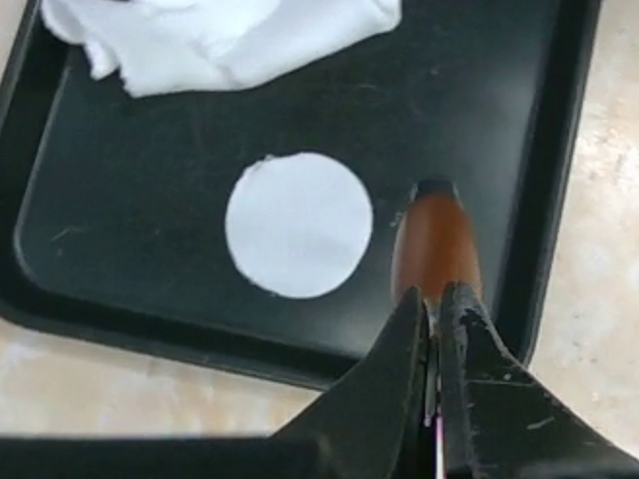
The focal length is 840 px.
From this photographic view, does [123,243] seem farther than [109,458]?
Yes

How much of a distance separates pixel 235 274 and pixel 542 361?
14.5 cm

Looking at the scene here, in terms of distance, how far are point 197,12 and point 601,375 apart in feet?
0.81

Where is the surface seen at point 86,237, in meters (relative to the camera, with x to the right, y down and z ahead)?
(-0.098, -0.001, 0.377)

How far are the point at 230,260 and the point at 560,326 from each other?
0.15 metres

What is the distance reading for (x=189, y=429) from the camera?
0.37 m

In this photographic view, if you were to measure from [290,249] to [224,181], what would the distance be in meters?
0.04

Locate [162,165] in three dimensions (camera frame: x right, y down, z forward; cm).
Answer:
(-6.7, -3.3, 38.1)

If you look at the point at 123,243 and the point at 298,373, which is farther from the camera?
the point at 123,243

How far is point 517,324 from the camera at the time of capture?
0.36m

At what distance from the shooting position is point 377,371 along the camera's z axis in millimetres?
108

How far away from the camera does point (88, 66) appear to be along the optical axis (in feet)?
1.26

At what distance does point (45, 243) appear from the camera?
376 millimetres

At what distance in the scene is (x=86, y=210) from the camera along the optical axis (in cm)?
37.8

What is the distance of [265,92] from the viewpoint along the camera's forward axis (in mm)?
385

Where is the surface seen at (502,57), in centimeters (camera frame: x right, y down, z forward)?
(8.8, -8.8, 39.2)

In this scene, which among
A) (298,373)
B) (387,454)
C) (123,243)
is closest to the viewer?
(387,454)

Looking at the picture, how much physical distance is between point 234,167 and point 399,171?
74 millimetres

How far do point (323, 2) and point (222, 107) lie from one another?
65 mm

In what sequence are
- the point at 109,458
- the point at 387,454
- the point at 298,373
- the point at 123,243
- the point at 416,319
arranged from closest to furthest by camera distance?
the point at 109,458 → the point at 387,454 → the point at 416,319 → the point at 298,373 → the point at 123,243

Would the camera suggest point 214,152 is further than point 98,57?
Yes

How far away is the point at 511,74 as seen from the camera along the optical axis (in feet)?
1.28

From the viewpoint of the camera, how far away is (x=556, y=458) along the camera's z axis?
80mm
